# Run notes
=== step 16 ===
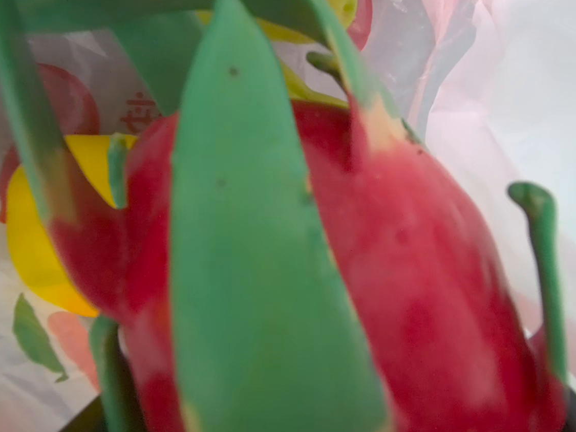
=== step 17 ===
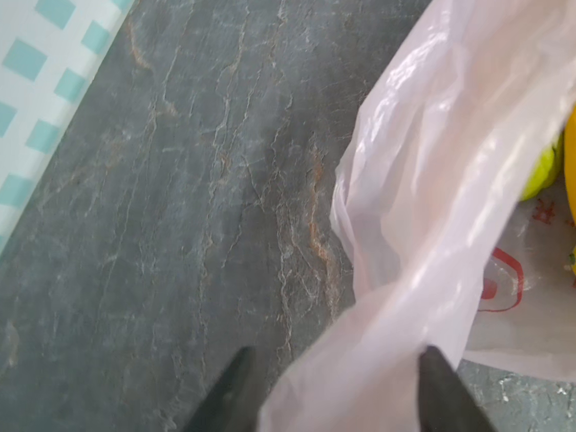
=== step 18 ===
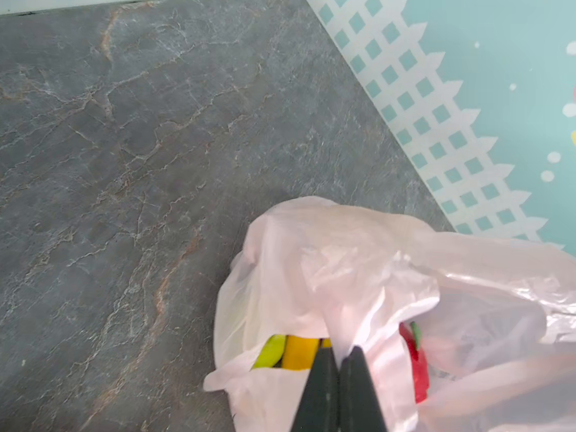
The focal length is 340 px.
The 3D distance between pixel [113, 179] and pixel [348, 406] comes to 360 mm.
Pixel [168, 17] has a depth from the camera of 460 mm.
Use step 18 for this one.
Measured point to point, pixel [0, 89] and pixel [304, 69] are 397 mm apart.
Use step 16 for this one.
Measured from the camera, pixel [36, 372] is 193 mm away.
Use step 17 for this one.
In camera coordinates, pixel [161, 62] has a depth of 364 mm.
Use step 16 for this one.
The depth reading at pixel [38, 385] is 196 mm.
